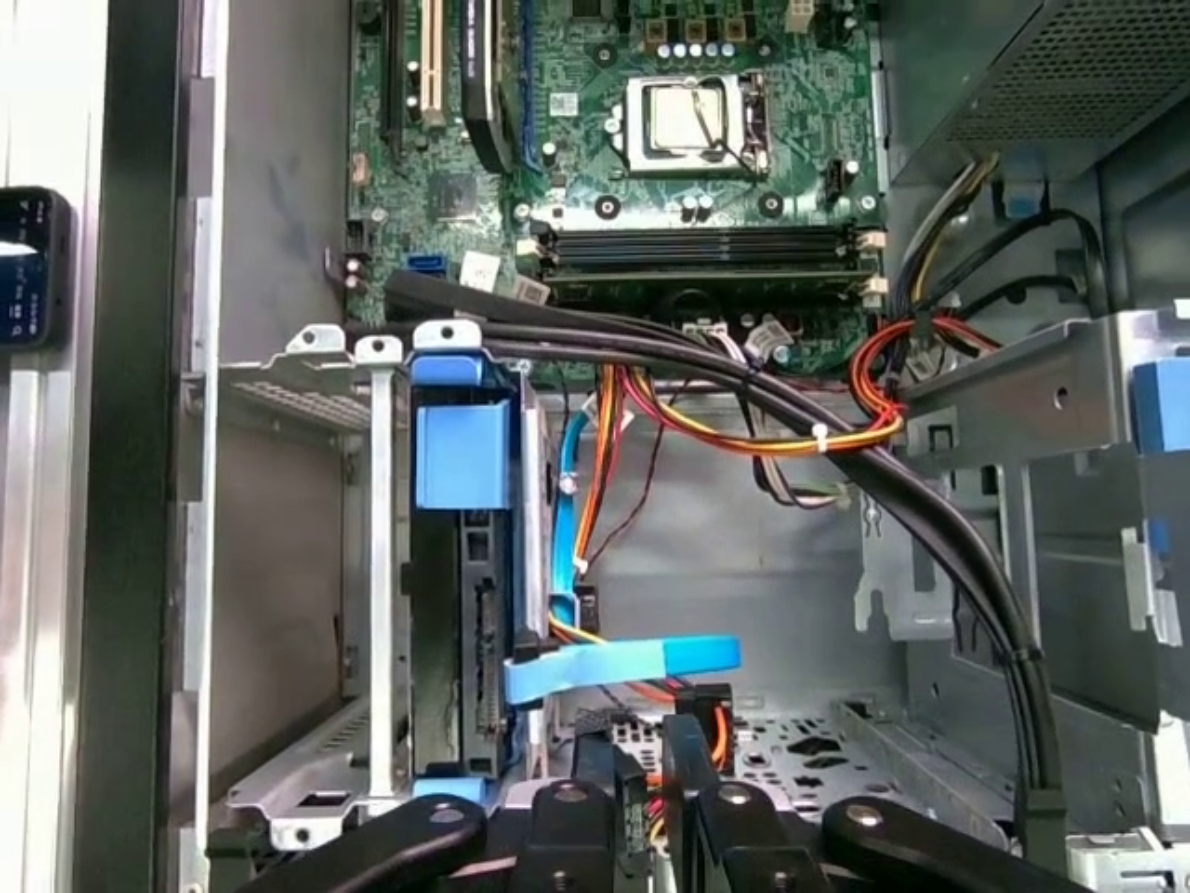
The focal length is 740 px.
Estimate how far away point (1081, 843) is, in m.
0.169
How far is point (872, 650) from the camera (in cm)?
33.2
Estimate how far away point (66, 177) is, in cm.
36.0
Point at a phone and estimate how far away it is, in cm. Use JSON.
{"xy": [34, 214], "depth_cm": 34.3}
